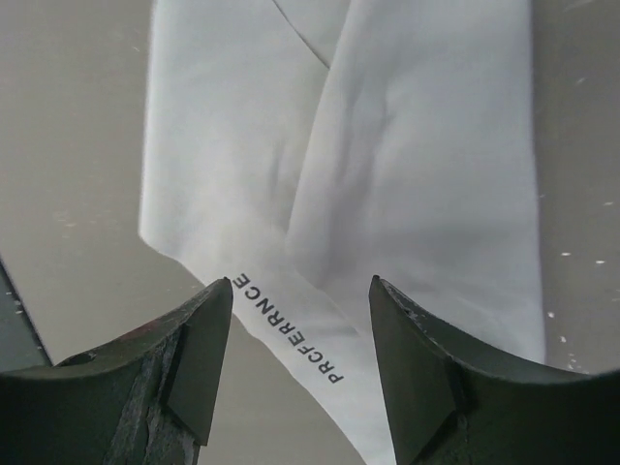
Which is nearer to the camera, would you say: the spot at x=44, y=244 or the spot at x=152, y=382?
spot at x=152, y=382
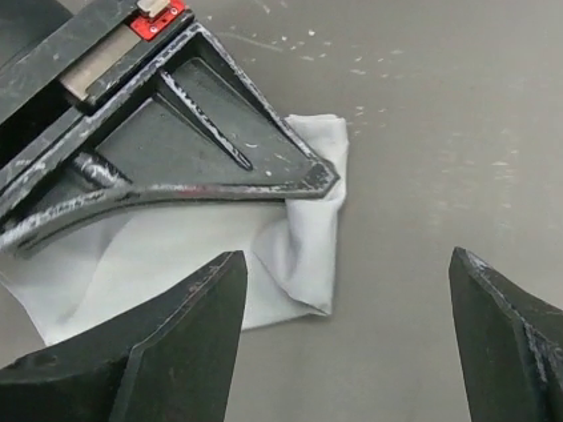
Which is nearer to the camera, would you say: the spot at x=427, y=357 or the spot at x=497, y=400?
spot at x=497, y=400
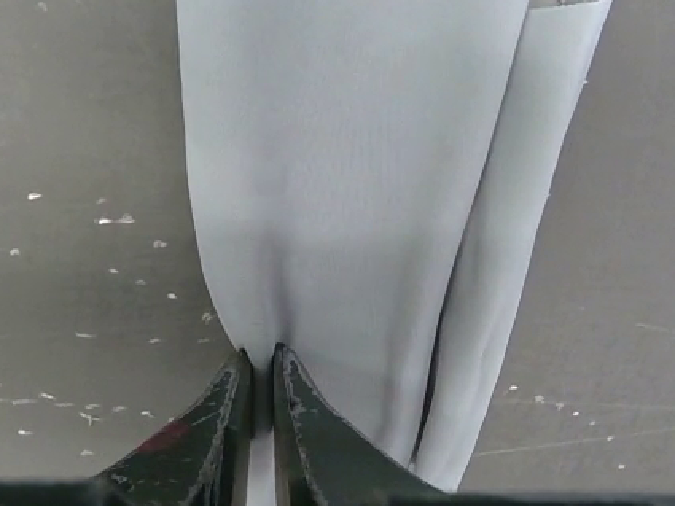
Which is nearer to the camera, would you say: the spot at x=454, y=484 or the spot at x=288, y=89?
spot at x=288, y=89
